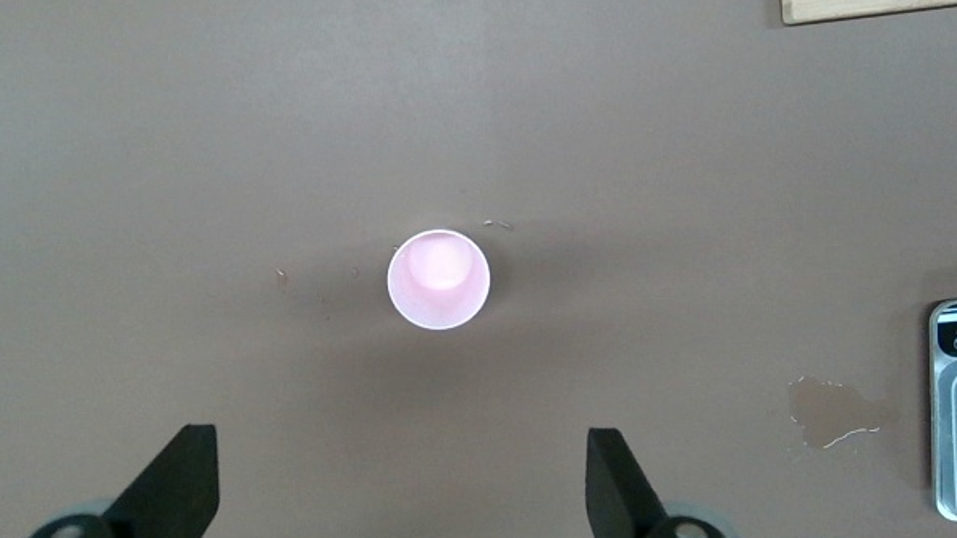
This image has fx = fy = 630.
(1) What is the projected distance from the fingertips to the pink cup along the approach direction? Round it. Write numbers in words.
Solution: thirty-eight centimetres
(2) Follow the gripper's pointing line: does it get within 2 centimetres of the pink cup? True or false?
Solution: false
